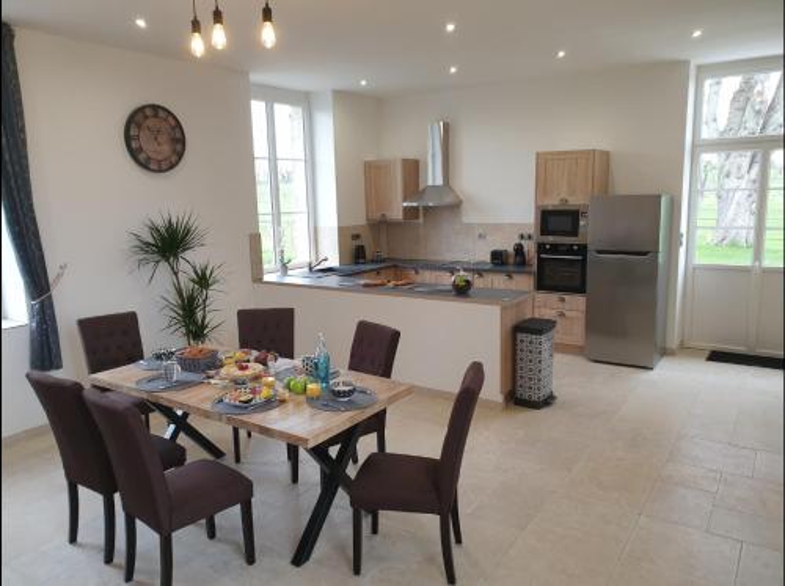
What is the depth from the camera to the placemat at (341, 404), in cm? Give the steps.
Opposite edges: (307, 402), (376, 397)
Actual size parallel to the image plane: about 34.5 cm
Size in pixels = sqrt((376 - 307)^2 + (402 - 397)^2) = 69 px
Focal length: about 580 px
Distance from the camera = focal length * actual size / size in pixels = 580 * 34.5 / 69 = 290.0 cm
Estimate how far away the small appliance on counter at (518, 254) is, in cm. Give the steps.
Opposite edges: (519, 241), (520, 266)
Actual size parallel to the image plane: about 28.8 cm
Size in pixels = sqrt((520 - 519)^2 + (266 - 241)^2) = 25 px
Distance from the camera = focal length * actual size / size in pixels = 580 * 28.8 / 25 = 668.2 cm
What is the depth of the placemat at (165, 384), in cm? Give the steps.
Opposite edges: (136, 385), (206, 377)
Actual size parallel to the image plane: about 39.3 cm
Size in pixels = sqrt((206 - 136)^2 + (385 - 377)^2) = 70 px
Distance from the camera = focal length * actual size / size in pixels = 580 * 39.3 / 70 = 325.6 cm
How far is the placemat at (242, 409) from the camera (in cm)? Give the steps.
Opposite edges: (211, 406), (278, 405)
Actual size parallel to the image plane: about 32.5 cm
Size in pixels = sqrt((278 - 211)^2 + (406 - 405)^2) = 67 px
Distance from the camera = focal length * actual size / size in pixels = 580 * 32.5 / 67 = 281.3 cm
